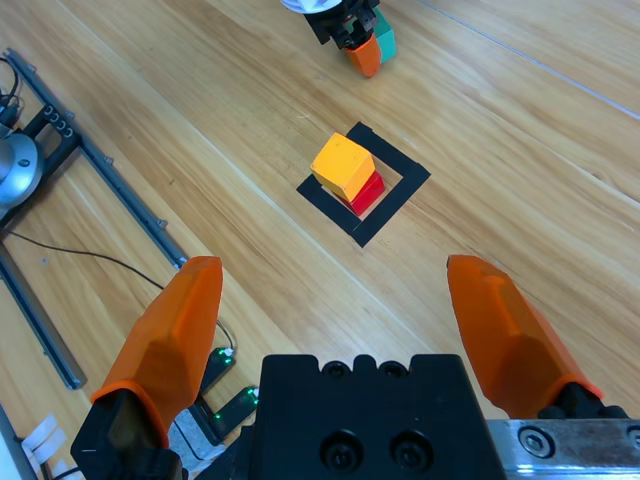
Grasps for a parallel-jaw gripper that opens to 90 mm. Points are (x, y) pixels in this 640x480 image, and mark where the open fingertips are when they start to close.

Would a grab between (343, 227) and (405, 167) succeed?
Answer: No

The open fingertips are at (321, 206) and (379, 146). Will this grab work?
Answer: Yes

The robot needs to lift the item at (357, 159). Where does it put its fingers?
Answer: [[310, 155], [386, 190]]

